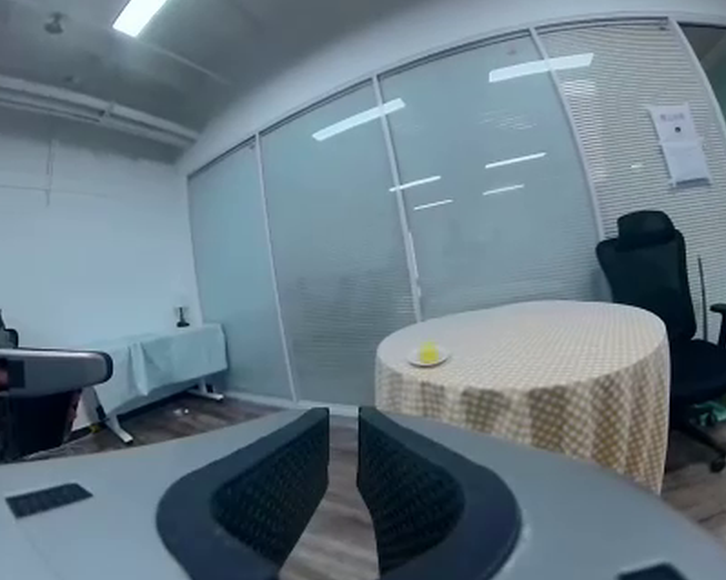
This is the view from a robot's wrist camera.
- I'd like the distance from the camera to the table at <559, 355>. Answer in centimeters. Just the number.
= 61
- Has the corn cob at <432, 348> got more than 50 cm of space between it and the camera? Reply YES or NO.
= YES.
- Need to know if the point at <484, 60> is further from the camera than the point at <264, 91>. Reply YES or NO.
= NO.
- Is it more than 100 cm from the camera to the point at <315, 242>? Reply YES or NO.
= YES.
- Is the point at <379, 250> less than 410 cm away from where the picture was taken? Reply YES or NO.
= YES.
